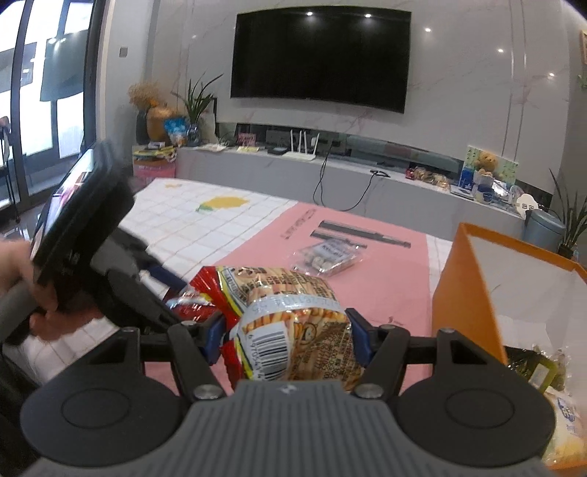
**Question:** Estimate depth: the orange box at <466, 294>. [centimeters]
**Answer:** Roughly 19.4 cm.

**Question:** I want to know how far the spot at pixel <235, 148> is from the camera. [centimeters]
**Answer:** The depth is 184.4 cm.

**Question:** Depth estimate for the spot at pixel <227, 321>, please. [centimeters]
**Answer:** Around 11.7 cm.

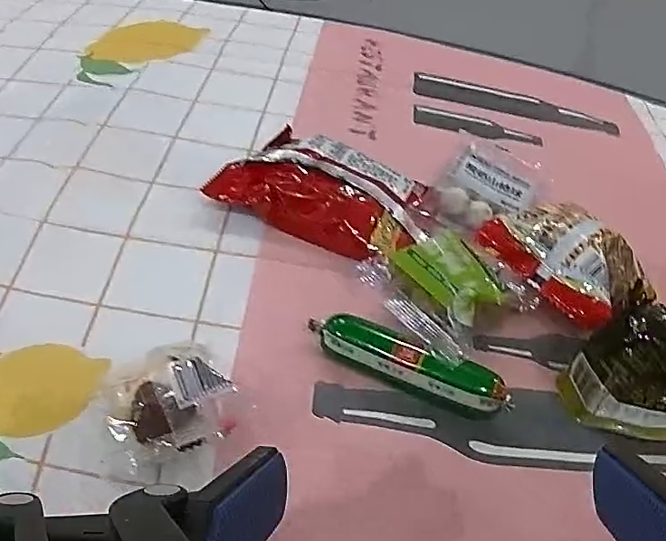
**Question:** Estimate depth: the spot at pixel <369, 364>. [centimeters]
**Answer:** Roughly 28.5 cm.

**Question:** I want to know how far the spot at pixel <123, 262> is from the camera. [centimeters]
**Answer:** The depth is 32.2 cm.

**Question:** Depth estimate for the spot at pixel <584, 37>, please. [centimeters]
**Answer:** Around 146.9 cm.

